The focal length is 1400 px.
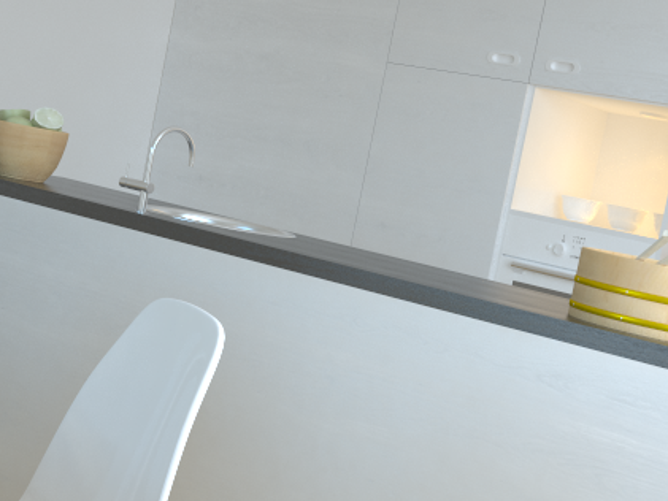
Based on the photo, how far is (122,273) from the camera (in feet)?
10.8

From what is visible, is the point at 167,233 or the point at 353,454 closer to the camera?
the point at 353,454

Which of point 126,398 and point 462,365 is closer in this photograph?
point 126,398

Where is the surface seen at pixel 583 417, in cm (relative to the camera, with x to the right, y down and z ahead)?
(46, 31, 256)

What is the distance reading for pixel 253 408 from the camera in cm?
304

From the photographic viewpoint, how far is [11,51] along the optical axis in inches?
204

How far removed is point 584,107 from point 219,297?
2.34m

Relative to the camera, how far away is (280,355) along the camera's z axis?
3007mm

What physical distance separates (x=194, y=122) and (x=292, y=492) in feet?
9.60

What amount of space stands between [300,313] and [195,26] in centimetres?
294

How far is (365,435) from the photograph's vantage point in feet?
9.37

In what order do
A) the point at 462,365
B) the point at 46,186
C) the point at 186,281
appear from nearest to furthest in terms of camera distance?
the point at 462,365
the point at 186,281
the point at 46,186

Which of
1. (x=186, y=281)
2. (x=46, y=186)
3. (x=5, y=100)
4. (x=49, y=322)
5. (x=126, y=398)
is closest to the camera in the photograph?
(x=126, y=398)

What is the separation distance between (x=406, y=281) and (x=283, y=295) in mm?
319

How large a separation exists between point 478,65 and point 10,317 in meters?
2.04

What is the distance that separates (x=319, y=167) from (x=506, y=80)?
0.84 m

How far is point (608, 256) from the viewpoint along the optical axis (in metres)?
2.66

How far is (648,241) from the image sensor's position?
4.47 metres

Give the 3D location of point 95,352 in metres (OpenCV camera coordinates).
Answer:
(-0.56, 0.24, 3.34)

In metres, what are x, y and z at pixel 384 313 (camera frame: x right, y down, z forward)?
(0.10, 0.13, 2.85)

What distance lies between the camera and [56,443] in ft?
7.41

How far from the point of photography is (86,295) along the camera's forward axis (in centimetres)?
337

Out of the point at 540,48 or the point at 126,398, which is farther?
the point at 540,48
